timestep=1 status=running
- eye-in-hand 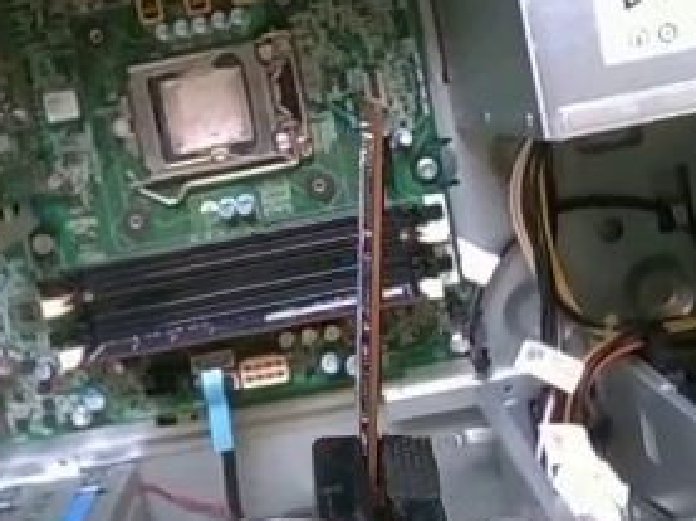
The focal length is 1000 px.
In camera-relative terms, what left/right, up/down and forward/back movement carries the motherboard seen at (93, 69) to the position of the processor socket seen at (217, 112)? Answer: Right: 4.9 cm, down: 1.7 cm and back: 0.4 cm.
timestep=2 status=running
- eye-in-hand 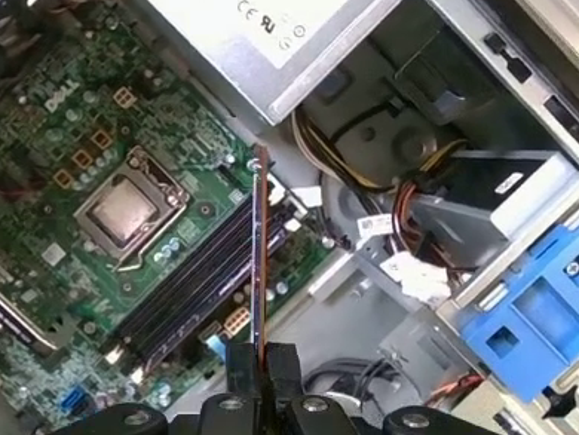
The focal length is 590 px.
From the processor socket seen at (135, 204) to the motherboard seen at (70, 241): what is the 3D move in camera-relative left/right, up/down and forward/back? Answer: Left: 4.6 cm, down: 2.5 cm and forward: 0.8 cm.
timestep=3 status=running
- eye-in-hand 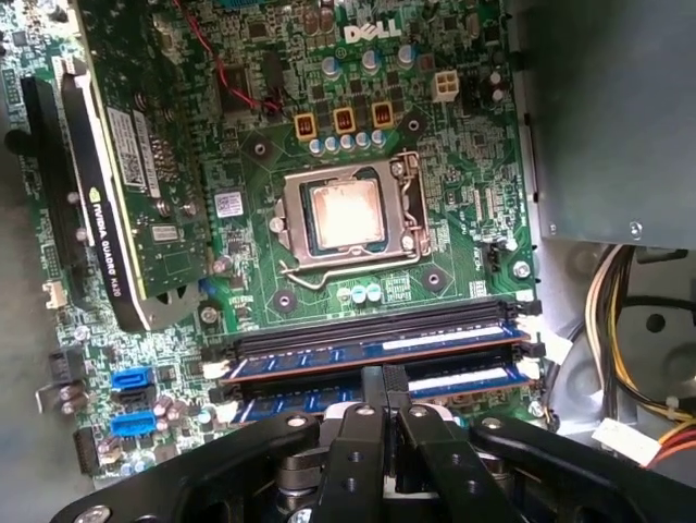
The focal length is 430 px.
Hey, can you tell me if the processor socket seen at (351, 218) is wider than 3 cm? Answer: Yes.
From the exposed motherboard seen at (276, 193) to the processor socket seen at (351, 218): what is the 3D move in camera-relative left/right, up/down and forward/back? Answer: Right: 3.7 cm, down: 1.3 cm and back: 0.4 cm.
